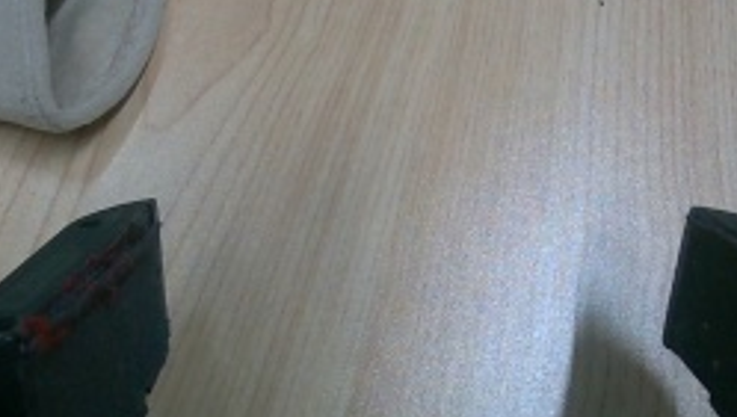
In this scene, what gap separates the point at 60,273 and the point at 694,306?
0.260ft

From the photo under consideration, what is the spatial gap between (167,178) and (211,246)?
16 mm

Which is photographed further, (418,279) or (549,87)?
(549,87)

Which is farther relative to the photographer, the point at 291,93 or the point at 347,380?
the point at 291,93

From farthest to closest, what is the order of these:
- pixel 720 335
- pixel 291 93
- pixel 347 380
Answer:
1. pixel 291 93
2. pixel 347 380
3. pixel 720 335

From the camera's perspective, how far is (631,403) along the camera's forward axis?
0.103 metres

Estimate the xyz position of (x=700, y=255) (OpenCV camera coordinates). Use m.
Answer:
(0.043, 0.006, 0.084)

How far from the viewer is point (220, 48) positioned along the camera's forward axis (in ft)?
0.432

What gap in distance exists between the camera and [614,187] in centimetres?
12.3

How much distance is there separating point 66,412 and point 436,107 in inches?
3.46

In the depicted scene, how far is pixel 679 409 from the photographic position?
4.06 inches

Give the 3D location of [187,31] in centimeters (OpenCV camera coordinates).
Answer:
(-3.8, -3.7, 13.3)

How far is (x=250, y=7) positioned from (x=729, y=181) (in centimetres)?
10.3

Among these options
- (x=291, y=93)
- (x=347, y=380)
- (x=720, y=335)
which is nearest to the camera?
(x=720, y=335)

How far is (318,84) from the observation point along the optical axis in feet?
0.424

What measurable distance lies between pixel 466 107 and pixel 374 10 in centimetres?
3.1

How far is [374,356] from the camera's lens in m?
0.103

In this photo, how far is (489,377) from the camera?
103mm

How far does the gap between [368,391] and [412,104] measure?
57 mm

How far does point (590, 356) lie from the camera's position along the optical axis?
0.106 meters

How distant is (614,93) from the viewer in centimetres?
13.4

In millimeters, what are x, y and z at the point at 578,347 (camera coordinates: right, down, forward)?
(35, 23, 107)

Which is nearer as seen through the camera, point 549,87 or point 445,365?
point 445,365
